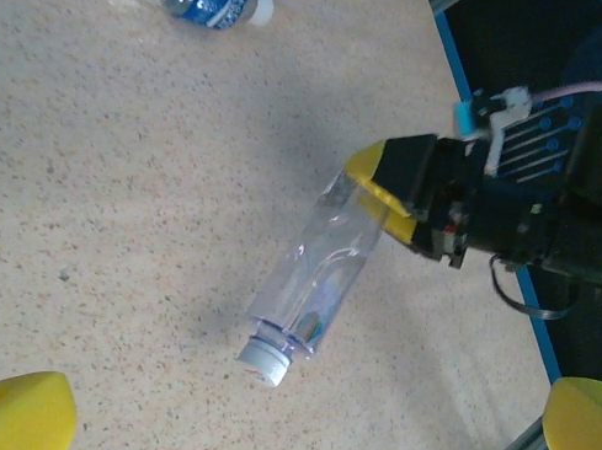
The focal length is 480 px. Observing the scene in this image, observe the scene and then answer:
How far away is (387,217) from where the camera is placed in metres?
0.375

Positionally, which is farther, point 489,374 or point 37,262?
point 489,374

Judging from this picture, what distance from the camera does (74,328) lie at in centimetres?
30.0

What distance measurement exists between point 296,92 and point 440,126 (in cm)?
28.8

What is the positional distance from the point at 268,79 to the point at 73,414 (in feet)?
1.431

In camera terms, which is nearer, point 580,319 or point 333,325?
point 333,325

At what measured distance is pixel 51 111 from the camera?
32.9 cm

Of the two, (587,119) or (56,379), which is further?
(587,119)

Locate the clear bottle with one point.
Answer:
(320,268)

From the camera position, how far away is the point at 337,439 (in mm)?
411

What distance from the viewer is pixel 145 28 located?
40.2 centimetres

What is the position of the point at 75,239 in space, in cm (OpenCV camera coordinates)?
(-14.9, 0.9, 31.6)

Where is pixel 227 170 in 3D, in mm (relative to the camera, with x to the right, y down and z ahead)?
(-64, -48, 417)

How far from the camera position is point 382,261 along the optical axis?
0.523 m

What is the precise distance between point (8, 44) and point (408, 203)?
294mm

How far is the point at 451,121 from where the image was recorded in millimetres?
736

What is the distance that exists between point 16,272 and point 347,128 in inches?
14.79

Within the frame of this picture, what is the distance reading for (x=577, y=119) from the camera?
71.8 cm
